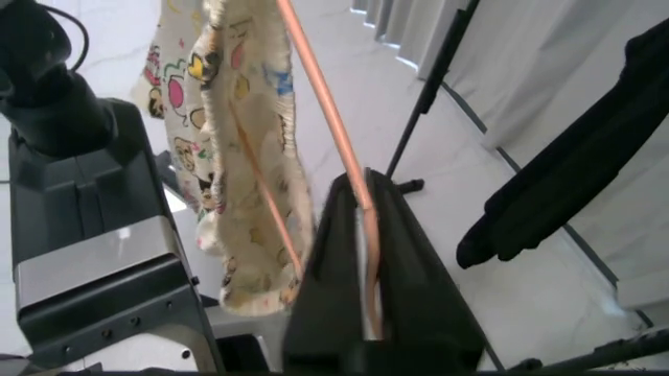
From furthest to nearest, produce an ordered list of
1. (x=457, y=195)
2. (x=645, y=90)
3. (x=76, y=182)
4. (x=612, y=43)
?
(x=457, y=195) → (x=612, y=43) → (x=645, y=90) → (x=76, y=182)

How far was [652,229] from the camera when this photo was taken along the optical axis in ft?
3.635

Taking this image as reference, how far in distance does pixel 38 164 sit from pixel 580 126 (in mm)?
807

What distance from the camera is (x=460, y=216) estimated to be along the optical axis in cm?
136.6

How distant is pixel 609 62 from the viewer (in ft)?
3.680

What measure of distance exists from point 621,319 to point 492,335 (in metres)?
0.509

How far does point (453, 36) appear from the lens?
800mm

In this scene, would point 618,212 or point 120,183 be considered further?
point 618,212

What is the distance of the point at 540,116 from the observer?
1.413 metres

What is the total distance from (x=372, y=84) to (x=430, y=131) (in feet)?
1.329

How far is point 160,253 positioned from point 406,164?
125.6 centimetres

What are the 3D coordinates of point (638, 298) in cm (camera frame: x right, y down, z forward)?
(105.2, 38.7, 114.8)

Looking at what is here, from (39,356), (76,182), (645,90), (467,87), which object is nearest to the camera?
(39,356)

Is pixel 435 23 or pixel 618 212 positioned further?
pixel 435 23

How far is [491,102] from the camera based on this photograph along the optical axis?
5.345 feet

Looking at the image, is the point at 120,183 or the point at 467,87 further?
the point at 467,87

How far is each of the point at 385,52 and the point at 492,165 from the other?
908 mm

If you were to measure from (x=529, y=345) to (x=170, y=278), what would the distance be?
3.817 feet

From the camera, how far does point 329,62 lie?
1849 mm

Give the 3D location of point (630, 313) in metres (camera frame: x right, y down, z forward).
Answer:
(1.068, 0.459, 1.194)

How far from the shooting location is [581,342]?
3.644ft

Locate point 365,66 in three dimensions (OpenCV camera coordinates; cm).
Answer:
(18.0, -66.3, 186.7)

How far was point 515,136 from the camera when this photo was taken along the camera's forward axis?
152.7cm
